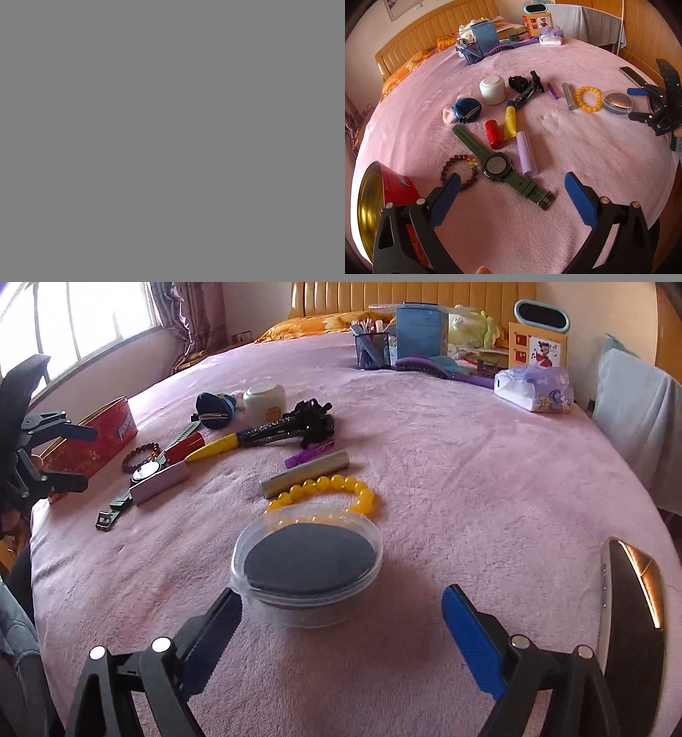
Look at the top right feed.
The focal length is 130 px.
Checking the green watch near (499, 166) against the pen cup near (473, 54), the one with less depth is the green watch.
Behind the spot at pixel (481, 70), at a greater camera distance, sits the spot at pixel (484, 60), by 2.5 inches.
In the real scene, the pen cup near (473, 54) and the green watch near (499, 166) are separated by 20.9 inches, point to point.
